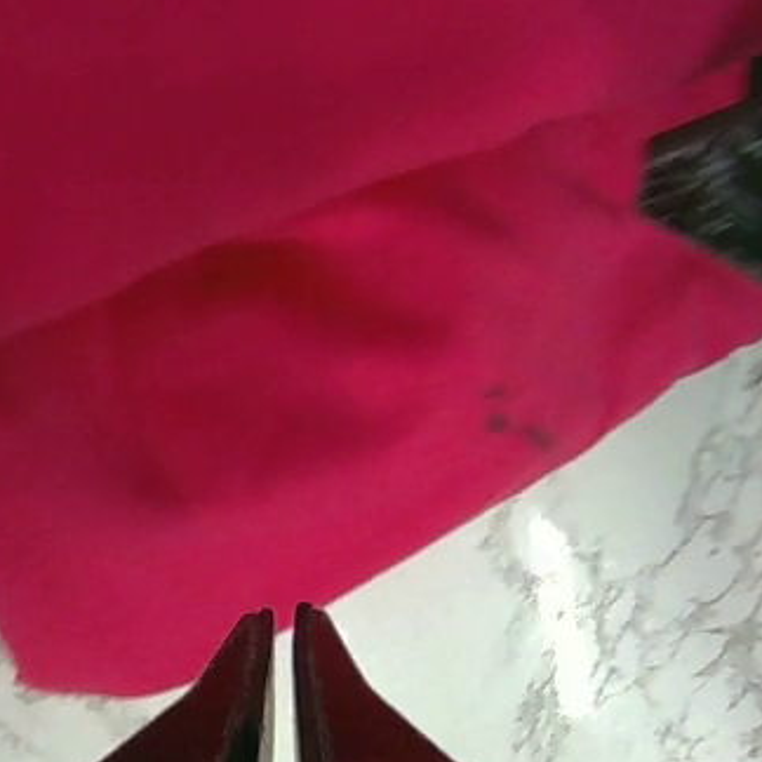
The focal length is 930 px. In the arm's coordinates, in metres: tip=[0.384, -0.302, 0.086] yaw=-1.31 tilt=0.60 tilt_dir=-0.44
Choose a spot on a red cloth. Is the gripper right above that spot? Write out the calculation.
Red cloth: at (92, 172)
Where the gripper would land: (209, 539)
Error right in the picture: about -0.021 m
Error up in the picture: about 0.069 m
Picture right, in the arm's axes = (cos(yaw), sin(yaw)) = (cos(-1.31), sin(-1.31)) = (0.258, -0.966)
Picture up, in the arm's axes = (-sin(yaw), cos(yaw)) = (0.966, 0.258)
Move = error right * picture right + error up * picture up = -0.021 * (0.258, -0.966) + 0.069 * (0.966, 0.258) = (0.061, 0.038) m
New position = tip + move = (0.384, -0.302) + (0.061, 0.038) = (0.445, -0.264) m
Length of the move = sqrt(0.061^2 + 0.038^2) = 0.072 m
Lined up (within 0.02 m)? 0.072 >= 0.02, so no
